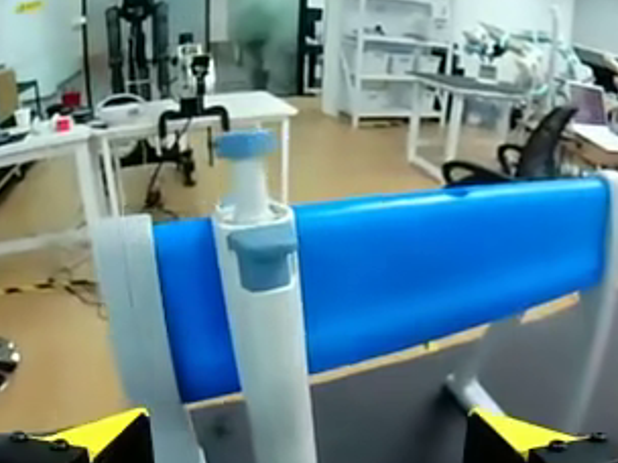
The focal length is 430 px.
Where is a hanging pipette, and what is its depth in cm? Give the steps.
Position in the image: (267, 360)
Edges: (235, 358), (306, 351)
Span in the image = sqrt((306 - 235)^2 + (358 - 351)^2) = 71 px
Real span ≈ 2.3 cm
Depth = focal length * real span / span in the image = 430 * 2.3 / 71 = 13.9 cm
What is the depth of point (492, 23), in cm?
440.4
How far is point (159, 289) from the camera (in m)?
0.138
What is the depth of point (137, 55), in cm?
246.4
